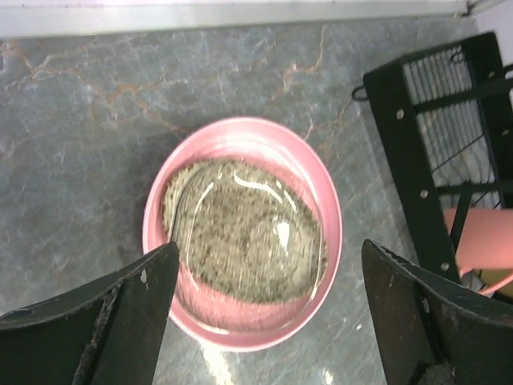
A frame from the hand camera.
Hit the dish rack near (439, 101) from its right side, as seen in the image: would it move toward the picture's middle?
[1] yes
[2] no
1
To move the dish rack near (439, 101) toward the middle of the image, do I slide it right or left?
[1] right
[2] left
2
If a tag for the gripper must sit beside it facing the salmon-pink mug near (498, 239), should it go on the gripper's right or left side?
[1] left
[2] right
2
